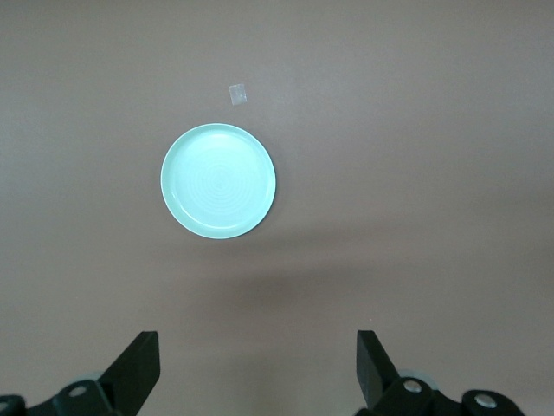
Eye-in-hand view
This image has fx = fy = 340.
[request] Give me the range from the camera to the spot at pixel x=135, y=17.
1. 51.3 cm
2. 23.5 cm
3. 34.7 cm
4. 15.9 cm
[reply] 1
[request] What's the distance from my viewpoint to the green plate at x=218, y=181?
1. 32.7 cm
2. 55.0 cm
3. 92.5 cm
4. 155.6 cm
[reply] 2
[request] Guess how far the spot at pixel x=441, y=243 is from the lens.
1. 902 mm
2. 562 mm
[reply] 2
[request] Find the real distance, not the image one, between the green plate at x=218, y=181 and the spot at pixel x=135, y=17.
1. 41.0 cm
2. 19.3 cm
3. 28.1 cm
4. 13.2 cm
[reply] 3
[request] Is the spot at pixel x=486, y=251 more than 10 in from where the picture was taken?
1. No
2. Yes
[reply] 2
